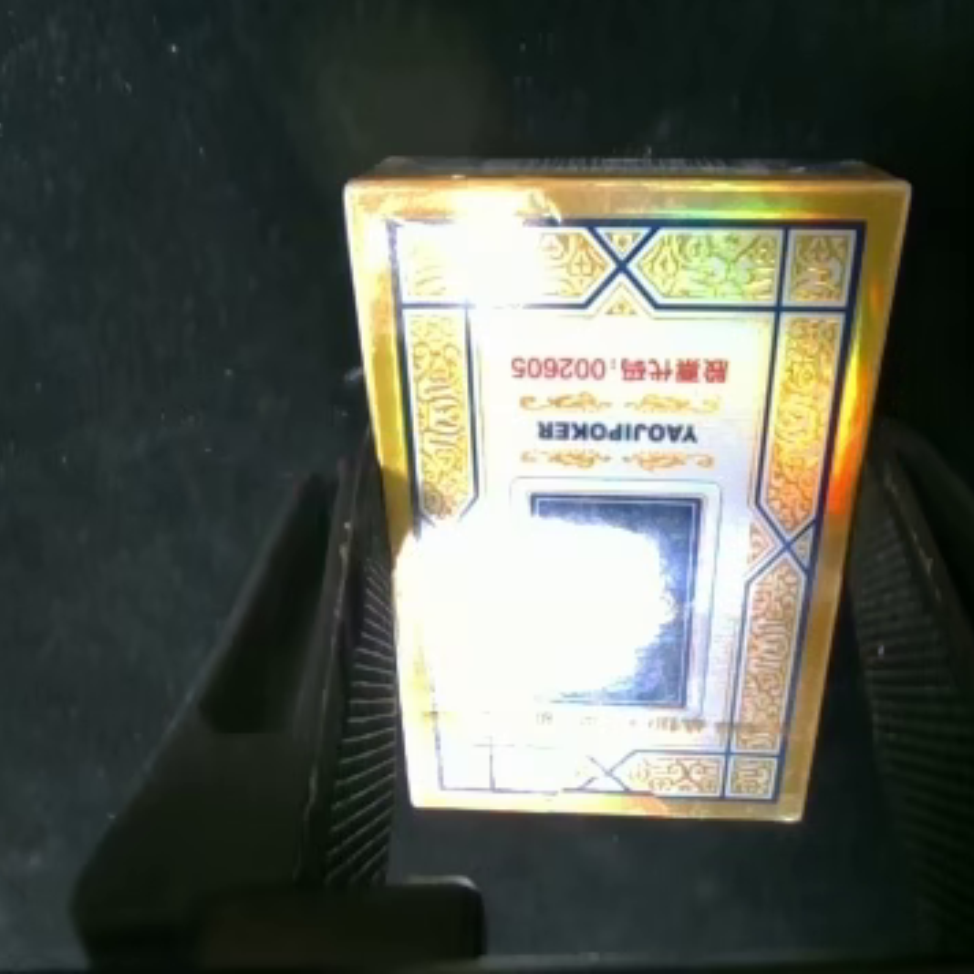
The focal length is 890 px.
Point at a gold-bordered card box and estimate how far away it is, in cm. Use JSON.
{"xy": [625, 307], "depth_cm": 9.4}
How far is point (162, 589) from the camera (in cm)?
14.2
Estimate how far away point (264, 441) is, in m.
0.128
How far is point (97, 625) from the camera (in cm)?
14.6
